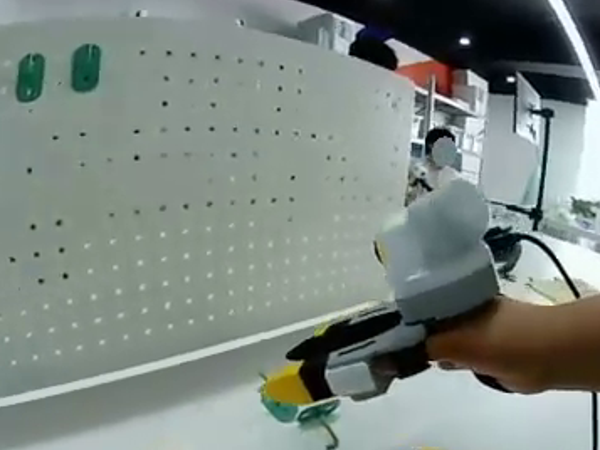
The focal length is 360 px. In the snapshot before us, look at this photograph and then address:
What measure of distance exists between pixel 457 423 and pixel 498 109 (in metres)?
5.92

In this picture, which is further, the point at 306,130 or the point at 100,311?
the point at 306,130

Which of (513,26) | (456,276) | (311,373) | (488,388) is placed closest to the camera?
(456,276)

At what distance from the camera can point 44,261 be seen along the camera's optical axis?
0.27m

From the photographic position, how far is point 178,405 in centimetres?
29.7

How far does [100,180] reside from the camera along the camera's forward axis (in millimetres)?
287

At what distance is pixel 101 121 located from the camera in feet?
0.91

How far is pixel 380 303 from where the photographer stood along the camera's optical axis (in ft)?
1.89

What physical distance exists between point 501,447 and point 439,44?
15.908 ft

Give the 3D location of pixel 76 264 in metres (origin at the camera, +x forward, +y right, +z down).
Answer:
(0.286, -0.209, 0.028)

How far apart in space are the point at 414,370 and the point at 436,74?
504.8cm

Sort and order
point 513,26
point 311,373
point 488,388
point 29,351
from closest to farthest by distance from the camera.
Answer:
point 311,373 → point 29,351 → point 488,388 → point 513,26

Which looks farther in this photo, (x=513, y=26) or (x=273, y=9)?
(x=513, y=26)

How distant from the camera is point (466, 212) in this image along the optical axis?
0.589 feet

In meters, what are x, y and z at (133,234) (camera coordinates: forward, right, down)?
(0.316, -0.159, 0.004)

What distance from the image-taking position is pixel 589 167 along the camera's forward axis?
3.93 meters

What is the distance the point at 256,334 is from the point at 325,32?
2.70 m

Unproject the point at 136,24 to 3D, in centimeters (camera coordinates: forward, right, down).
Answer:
(27.2, -14.8, -19.8)

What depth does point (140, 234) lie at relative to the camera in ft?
1.05

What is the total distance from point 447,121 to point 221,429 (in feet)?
15.97

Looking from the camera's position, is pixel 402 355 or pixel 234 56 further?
pixel 234 56

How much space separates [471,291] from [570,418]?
0.29 m

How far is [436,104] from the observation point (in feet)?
13.00
